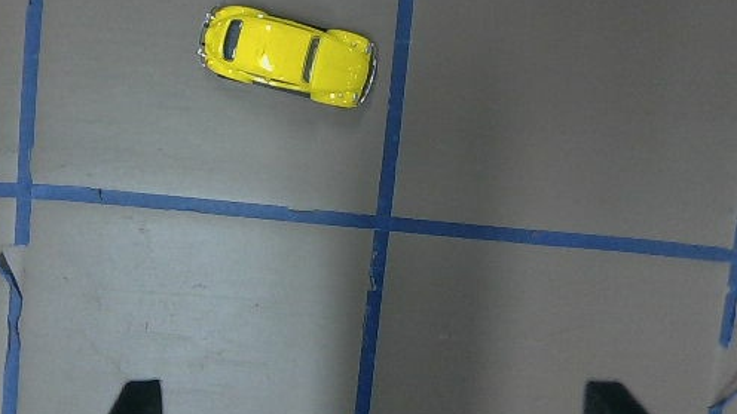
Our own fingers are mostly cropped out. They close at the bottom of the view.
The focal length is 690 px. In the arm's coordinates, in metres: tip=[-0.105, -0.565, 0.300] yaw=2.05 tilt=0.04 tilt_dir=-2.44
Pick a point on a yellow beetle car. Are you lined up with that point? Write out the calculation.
Yellow beetle car: at (248, 45)
Going straight down, the gripper lands at: (337, 204)
Gap right in the image: about -0.055 m
Gap up in the image: about 0.105 m
Image right, in the arm's axes = (cos(yaw), sin(yaw)) = (cos(2.05), sin(2.05)) = (-0.461, 0.887)
Image up, in the arm's axes = (-sin(yaw), cos(yaw)) = (-0.887, -0.461)
Move = gap right * image right + gap up * image up = -0.055 * (-0.461, 0.887) + 0.105 * (-0.887, -0.461) = (-0.068, -0.097) m
Goal = tip + move = (-0.105, -0.565) + (-0.068, -0.097) = (-0.173, -0.662) m
Length of the move = sqrt((-0.068)^2 + (-0.097)^2) = 0.118 m
Lined up (within 0.02 m)? 0.118 >= 0.02, so no
